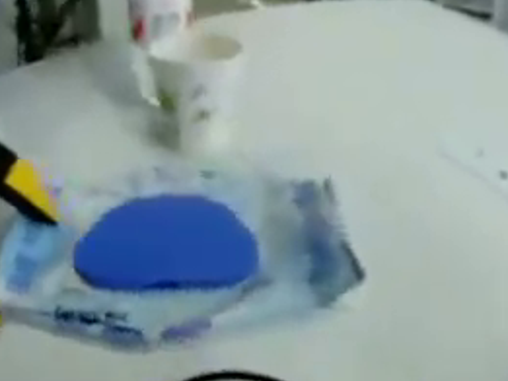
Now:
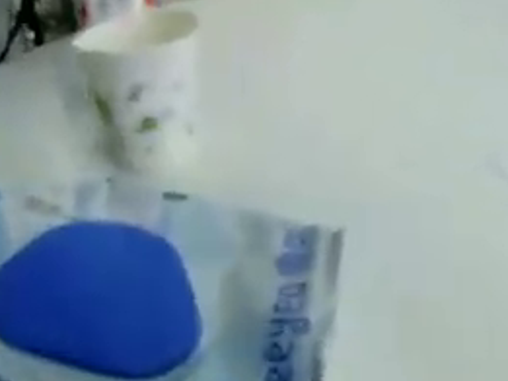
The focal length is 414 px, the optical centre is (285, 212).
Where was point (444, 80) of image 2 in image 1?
[410, 94]
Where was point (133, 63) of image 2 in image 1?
[192, 71]
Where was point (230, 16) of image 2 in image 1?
[234, 35]
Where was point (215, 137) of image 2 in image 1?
[240, 130]
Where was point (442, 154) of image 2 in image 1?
[407, 147]
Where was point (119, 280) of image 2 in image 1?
[192, 218]
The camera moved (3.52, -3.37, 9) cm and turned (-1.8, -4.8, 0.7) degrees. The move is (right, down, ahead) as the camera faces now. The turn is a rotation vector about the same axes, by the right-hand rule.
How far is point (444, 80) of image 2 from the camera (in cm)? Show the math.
Match in image 1: (410, 94)
Lens distortion: too large to triangulate
Depth ≈ 32.9 cm
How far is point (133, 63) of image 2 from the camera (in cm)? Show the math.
Match in image 1: (192, 71)
Lens distortion: too large to triangulate
Depth ≈ 18.1 cm
